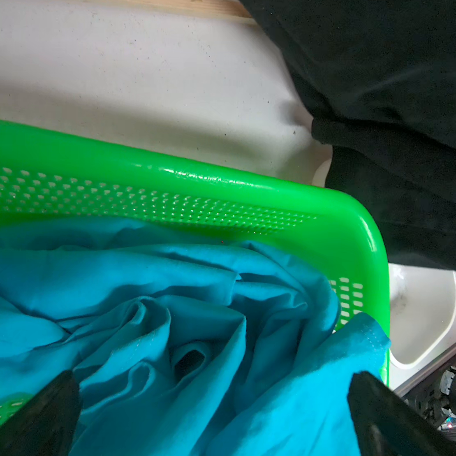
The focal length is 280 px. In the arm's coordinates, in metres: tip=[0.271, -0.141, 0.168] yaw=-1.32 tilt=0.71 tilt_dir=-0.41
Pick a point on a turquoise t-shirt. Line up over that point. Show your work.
Turquoise t-shirt: pixel (113, 309)
Where the gripper would land: (156, 335)
Error right in the image: about -0.019 m
Error up in the image: about 0.011 m
Image right, in the arm's axes = (cos(yaw), sin(yaw)) = (cos(-1.32), sin(-1.32)) = (0.248, -0.969)
Image up, in the arm's axes = (-sin(yaw), cos(yaw)) = (0.969, 0.248)
Move = error right * image right + error up * image up = -0.019 * (0.248, -0.969) + 0.011 * (0.969, 0.248) = (0.006, 0.021) m
Goal = tip + move = (0.271, -0.141) + (0.006, 0.021) = (0.277, -0.120) m
Distance to move = sqrt(0.006^2 + 0.021^2) = 0.022 m
Lined up before moving (within 0.02 m)? 0.022 >= 0.02, so no
